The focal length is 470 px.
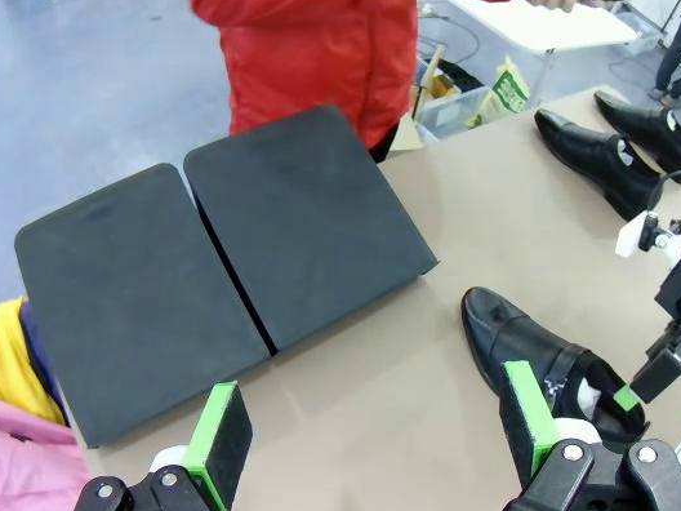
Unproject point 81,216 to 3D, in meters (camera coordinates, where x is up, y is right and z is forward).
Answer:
(0.043, -0.286, 0.462)

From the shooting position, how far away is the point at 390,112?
0.781 m

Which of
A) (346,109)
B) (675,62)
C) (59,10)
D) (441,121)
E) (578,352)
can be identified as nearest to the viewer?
(578,352)

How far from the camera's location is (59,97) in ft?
7.019

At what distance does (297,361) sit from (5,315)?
56.5 cm

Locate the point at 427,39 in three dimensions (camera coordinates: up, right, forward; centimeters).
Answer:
(126.9, 49.9, 251.4)

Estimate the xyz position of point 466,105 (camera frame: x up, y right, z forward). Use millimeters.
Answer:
(686, 568, 2005)

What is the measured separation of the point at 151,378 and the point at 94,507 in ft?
1.233

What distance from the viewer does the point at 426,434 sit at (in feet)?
1.587

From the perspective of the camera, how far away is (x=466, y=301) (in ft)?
1.820

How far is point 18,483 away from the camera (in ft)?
2.001

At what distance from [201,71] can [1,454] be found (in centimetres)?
216.0

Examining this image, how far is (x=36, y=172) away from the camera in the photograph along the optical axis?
183.4 cm

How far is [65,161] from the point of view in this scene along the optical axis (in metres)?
1.883

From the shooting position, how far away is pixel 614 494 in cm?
7.9

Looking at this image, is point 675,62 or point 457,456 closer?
point 457,456

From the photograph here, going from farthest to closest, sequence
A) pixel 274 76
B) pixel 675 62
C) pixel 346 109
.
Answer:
pixel 675 62 > pixel 346 109 > pixel 274 76

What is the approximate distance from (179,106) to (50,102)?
31.31 inches

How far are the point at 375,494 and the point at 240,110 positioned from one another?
60.7 cm

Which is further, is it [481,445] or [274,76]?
[274,76]

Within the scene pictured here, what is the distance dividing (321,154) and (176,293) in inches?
9.36

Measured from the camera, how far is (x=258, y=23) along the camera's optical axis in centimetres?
50.2

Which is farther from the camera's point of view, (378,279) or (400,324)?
(400,324)
